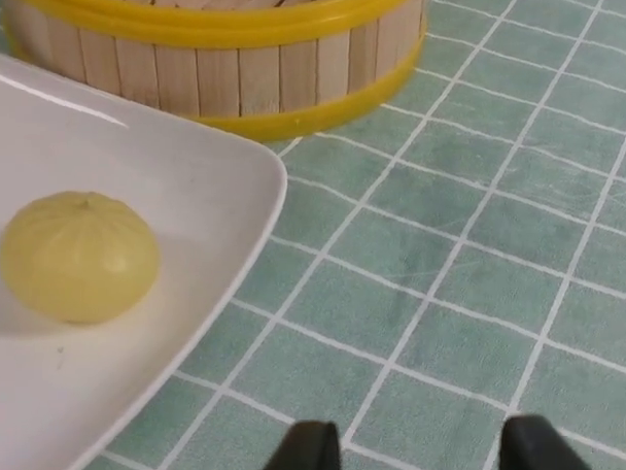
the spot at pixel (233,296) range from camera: 37cm
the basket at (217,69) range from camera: 42cm
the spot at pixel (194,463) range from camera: 32cm
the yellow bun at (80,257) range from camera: 33cm
